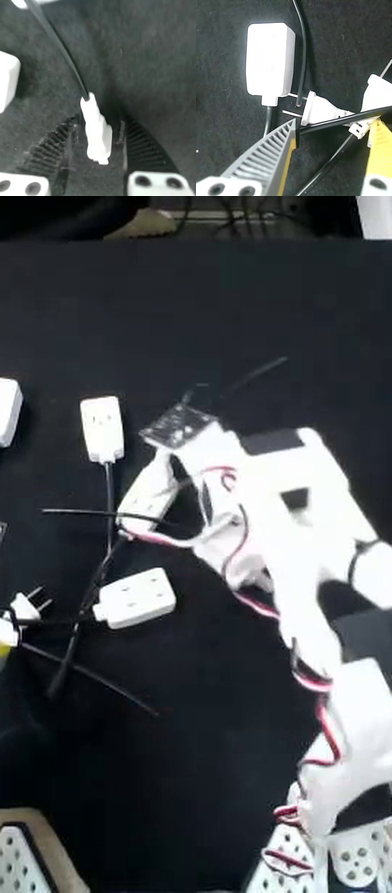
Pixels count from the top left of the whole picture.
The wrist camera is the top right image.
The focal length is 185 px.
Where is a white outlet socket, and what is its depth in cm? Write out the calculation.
Position in the image: (270, 59)
Edges: (268, 105), (271, 22)
Size in the image = sqrt((271 - 268)^2 + (105 - 22)^2) = 83 px
True size: about 5.7 cm
Distance from the camera = focal length * true size / size in the image = 185 * 5.7 / 83 = 12.7 cm
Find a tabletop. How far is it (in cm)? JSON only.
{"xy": [364, 32], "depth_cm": 13.0}
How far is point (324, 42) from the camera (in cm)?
13.6
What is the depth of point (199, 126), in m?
0.161
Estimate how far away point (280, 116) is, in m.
0.143
